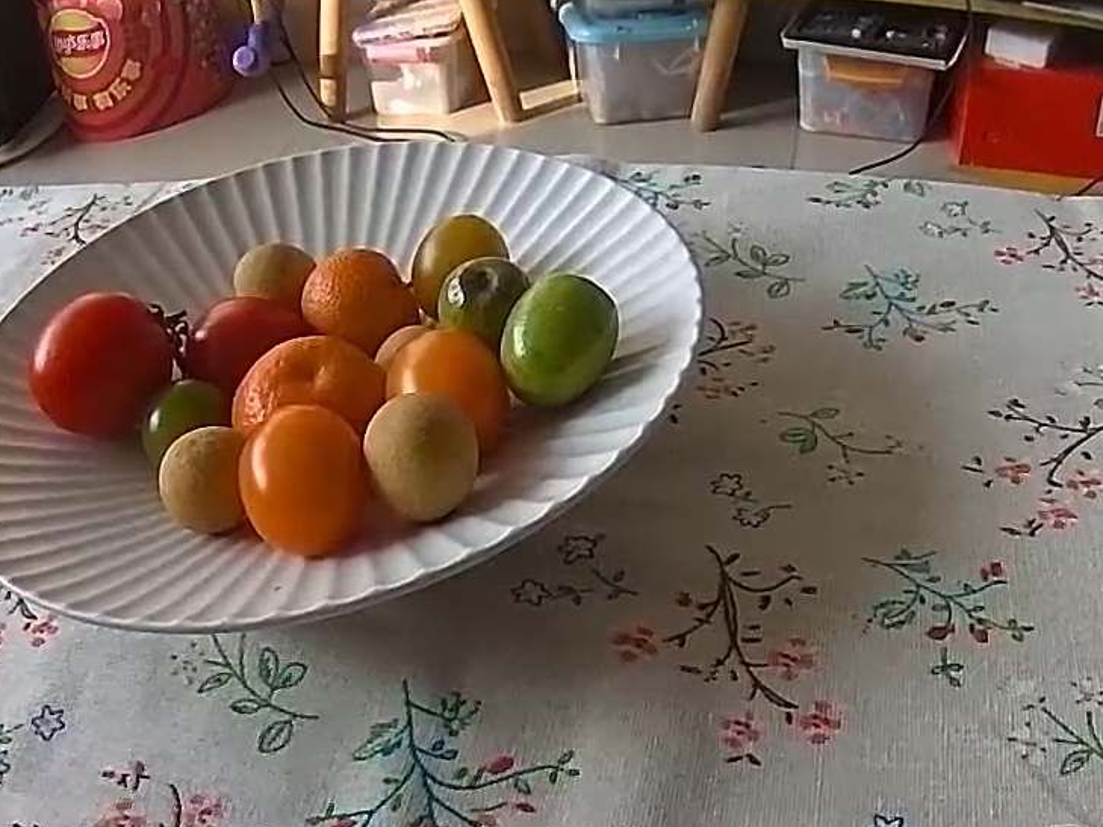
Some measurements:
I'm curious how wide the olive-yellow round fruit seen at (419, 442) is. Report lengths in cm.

2.4 centimetres

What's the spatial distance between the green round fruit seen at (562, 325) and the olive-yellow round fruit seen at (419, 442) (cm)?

5.0 centimetres

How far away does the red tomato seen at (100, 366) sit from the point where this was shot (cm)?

26.9 centimetres

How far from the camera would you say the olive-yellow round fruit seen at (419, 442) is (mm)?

239 millimetres

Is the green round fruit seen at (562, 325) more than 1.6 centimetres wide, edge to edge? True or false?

true

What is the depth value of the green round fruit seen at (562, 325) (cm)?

26.5 centimetres

